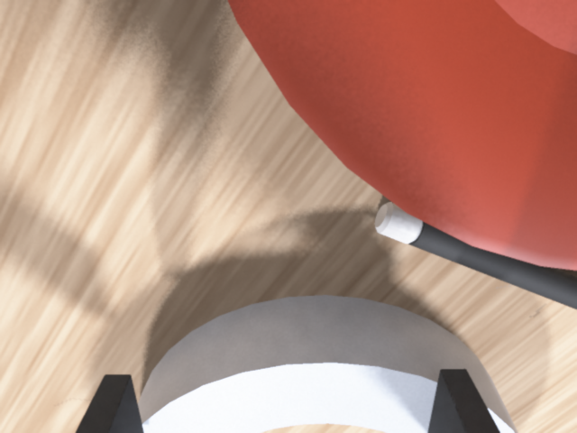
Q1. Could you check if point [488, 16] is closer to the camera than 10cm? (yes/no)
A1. yes

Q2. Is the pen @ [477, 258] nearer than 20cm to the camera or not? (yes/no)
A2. yes

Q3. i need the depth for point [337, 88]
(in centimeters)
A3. Around 7.8cm.

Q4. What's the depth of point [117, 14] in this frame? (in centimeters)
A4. Roughly 8.9cm.

